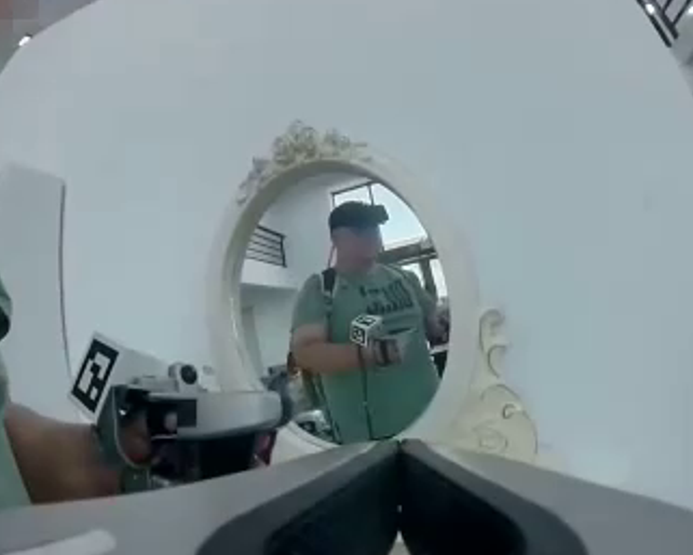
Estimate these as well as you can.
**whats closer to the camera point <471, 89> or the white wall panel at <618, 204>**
the white wall panel at <618, 204>

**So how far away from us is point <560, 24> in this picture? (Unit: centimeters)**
51.7cm

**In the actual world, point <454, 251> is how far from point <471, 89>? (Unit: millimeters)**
331mm

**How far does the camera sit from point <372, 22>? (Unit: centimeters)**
63.4cm

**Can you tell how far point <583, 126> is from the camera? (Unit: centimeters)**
48.8cm

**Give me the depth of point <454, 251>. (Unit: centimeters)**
53.1cm

